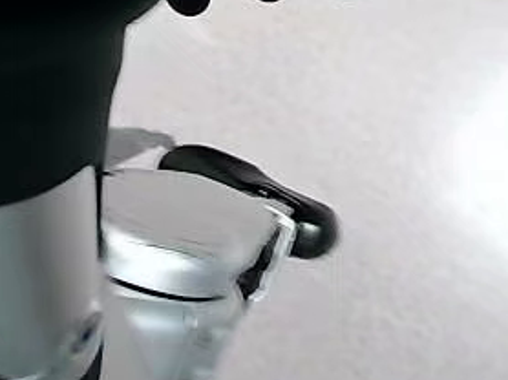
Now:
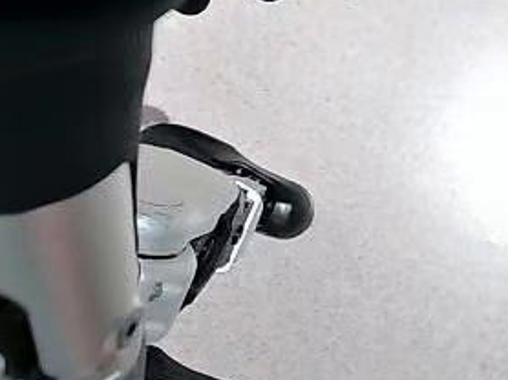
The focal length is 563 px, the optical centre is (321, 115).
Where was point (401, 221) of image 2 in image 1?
[430, 239]
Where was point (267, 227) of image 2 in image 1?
[296, 250]
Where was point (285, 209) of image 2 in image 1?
[314, 230]
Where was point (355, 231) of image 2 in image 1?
[384, 249]
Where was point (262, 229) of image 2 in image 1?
[292, 253]
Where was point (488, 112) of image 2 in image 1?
out of view
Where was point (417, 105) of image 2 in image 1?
[442, 119]
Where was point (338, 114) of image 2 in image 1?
[362, 131]
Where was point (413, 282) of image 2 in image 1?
[445, 301]
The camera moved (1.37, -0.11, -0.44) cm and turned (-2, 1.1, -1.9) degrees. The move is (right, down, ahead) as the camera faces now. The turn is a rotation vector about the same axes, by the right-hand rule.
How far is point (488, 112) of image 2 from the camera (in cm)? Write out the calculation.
Match in image 1: out of view, so can't triangulate
Depth by eye: about 61.4 cm
